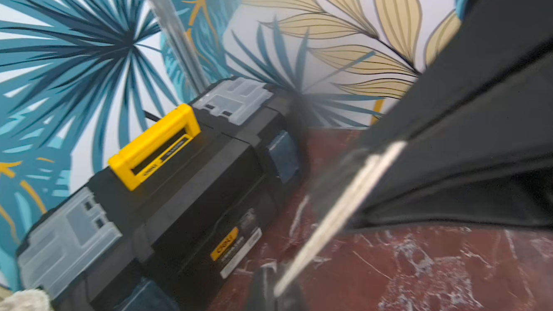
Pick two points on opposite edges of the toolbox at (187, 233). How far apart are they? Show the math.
Real size ≈ 23.3 cm
Opposite edges: (120, 150), (225, 279)
Apparent size = sqrt((225 - 120)^2 + (279 - 150)^2) = 166 px
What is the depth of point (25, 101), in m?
0.429
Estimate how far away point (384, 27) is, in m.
0.518
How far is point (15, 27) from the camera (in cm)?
42.0
